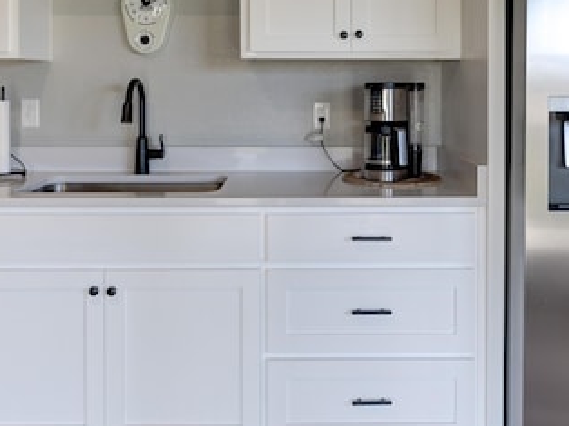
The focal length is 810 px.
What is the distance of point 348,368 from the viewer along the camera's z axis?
2568 mm

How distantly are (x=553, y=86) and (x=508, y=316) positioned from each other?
2.38 feet

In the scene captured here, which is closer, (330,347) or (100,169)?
(330,347)

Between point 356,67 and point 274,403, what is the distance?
1.33m

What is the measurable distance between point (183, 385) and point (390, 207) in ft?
2.78

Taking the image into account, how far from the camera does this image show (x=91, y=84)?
3.18m

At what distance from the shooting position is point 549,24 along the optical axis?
7.17 feet

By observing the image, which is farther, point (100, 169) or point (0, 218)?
point (100, 169)

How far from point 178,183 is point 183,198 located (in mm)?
609

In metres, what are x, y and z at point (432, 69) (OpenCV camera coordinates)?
(0.59, -0.57, 3.16)

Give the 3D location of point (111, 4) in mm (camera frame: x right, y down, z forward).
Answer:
(-686, -825, 3128)

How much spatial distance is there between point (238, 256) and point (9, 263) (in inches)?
27.8

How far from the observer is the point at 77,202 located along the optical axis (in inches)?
98.0

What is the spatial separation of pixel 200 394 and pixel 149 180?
91 centimetres

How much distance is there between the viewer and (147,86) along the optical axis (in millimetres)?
3181

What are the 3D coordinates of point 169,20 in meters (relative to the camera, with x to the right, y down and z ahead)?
(-0.45, -0.76, 3.13)

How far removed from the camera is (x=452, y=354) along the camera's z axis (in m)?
2.56

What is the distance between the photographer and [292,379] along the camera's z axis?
101 inches

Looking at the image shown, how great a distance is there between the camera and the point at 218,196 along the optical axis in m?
2.51

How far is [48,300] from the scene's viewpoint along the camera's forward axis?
254 centimetres

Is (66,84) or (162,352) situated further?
(66,84)
